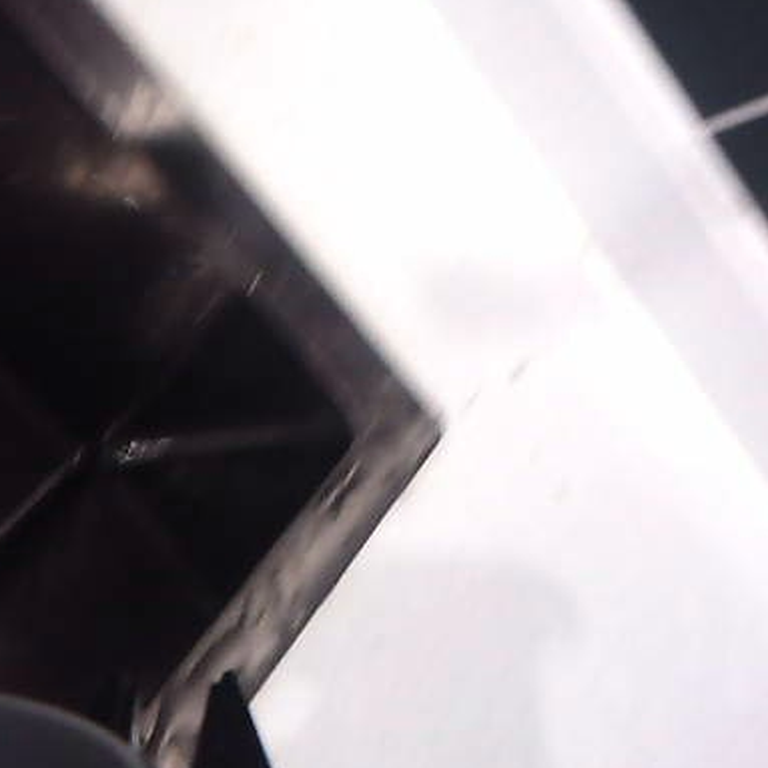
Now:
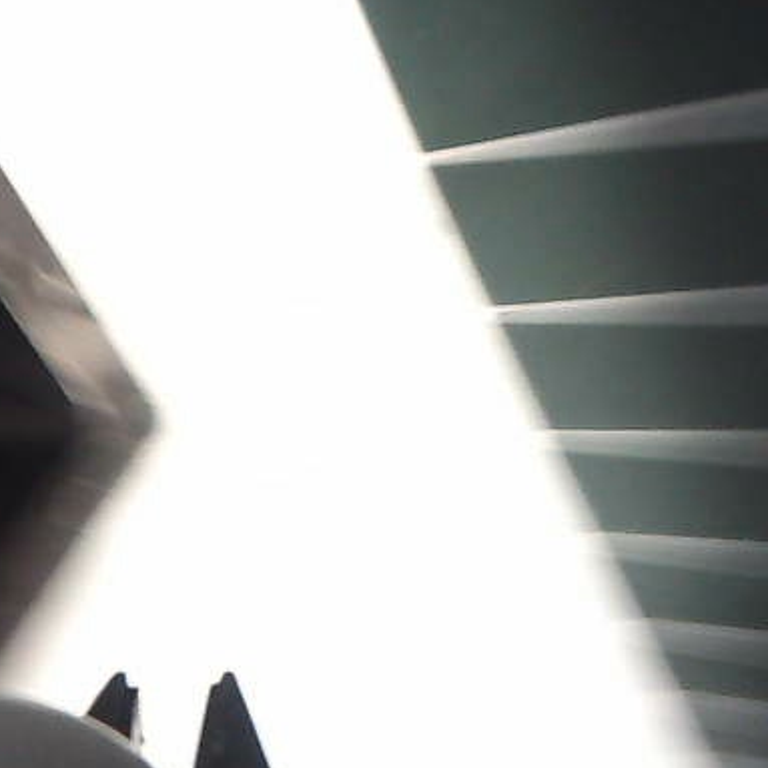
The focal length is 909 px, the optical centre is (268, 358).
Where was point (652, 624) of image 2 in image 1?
out of view
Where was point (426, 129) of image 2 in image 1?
[695, 94]
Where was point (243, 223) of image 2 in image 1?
[498, 222]
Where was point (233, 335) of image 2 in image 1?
[493, 335]
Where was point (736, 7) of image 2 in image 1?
out of view
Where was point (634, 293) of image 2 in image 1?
out of view
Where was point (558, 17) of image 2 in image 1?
out of view
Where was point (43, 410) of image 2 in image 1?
[295, 405]
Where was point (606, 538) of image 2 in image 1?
out of view
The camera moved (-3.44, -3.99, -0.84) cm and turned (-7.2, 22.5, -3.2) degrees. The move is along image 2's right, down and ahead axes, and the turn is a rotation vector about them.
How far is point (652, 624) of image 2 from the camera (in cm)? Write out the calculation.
In image 1: out of view, so can't triangulate
Depth by eye ≈ 50.0 cm
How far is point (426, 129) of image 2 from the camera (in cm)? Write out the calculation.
In image 1: (695, 94)
Lens distortion: small
Corrected for the turn = (695, 94) rotated by (7.2, -22.5, 3.2) degrees = (335, 11)
Parallax in y = 11 - 129 = -118 px
Pixels from centre = 11 - 358 = -347 px
Depth = (focal length · move down - pixels from centre · move ahead) / parallax = (909 · (-3.99) - (-347) · (-0.84)) / (-118) = (-3626.91 - 291.48) / (-118) = -3918.39 / (-118) = 33.2 cm
